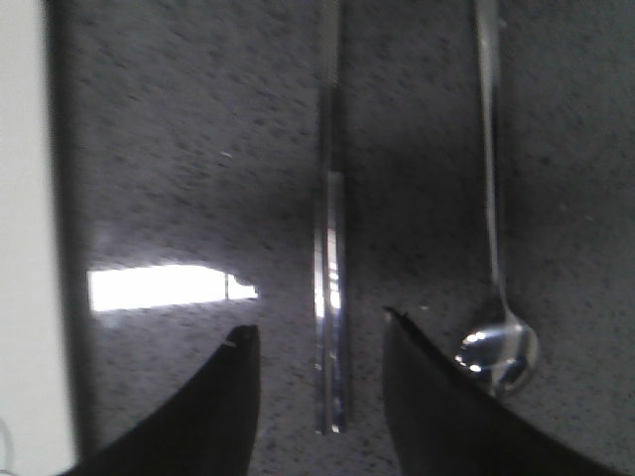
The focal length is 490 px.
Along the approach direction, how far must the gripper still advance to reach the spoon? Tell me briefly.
About 84 millimeters along the axis.
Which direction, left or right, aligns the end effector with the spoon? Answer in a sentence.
For the spoon, it's right.
